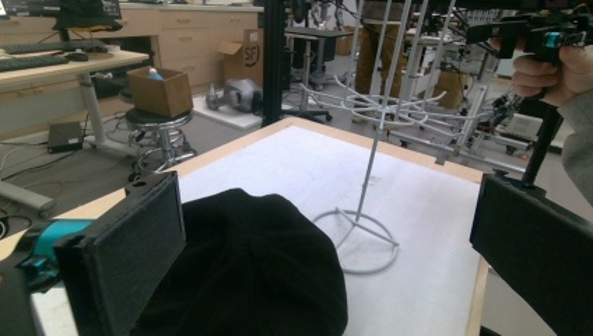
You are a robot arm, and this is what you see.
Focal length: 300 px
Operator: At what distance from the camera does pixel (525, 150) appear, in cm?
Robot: 232.7 centimetres
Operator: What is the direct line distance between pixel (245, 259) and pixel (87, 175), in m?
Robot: 1.798 metres
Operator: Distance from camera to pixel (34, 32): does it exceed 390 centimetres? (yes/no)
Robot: no
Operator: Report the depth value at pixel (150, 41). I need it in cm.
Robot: 254.4 centimetres
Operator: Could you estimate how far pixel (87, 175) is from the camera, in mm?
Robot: 1677 millimetres
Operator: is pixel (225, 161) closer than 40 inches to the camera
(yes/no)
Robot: yes
